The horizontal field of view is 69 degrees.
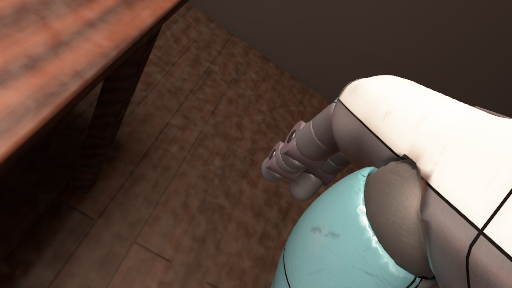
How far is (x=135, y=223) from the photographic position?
1.193 m

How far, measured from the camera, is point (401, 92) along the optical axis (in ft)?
0.391

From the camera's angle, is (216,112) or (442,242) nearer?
(442,242)

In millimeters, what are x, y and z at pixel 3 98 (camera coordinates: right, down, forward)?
(-287, -52, 424)

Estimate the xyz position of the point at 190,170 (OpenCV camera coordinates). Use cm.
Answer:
(-24.8, 10.0, 141.3)

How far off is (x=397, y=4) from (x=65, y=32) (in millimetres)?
1591

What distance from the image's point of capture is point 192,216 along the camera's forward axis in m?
1.310

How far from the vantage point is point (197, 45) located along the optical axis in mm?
1848

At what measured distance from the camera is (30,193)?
1086 millimetres

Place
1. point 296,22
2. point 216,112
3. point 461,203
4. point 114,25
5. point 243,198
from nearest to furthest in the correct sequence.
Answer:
1. point 461,203
2. point 114,25
3. point 243,198
4. point 216,112
5. point 296,22

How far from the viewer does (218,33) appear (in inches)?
78.49

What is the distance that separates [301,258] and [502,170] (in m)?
0.054

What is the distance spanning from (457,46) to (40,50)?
181.8 cm

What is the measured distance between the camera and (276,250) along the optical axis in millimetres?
1409

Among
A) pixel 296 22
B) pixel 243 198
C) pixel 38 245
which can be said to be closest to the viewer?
pixel 38 245

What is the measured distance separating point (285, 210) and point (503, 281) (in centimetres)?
150.0

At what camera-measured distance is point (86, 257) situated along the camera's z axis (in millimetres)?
1067

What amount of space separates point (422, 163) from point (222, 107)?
1623 mm

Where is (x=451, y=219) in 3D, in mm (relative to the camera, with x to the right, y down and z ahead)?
(40, 15, 77)

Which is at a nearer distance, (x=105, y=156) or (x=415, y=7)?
(x=105, y=156)

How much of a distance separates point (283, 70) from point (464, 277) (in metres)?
2.089

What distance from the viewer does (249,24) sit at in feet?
6.549
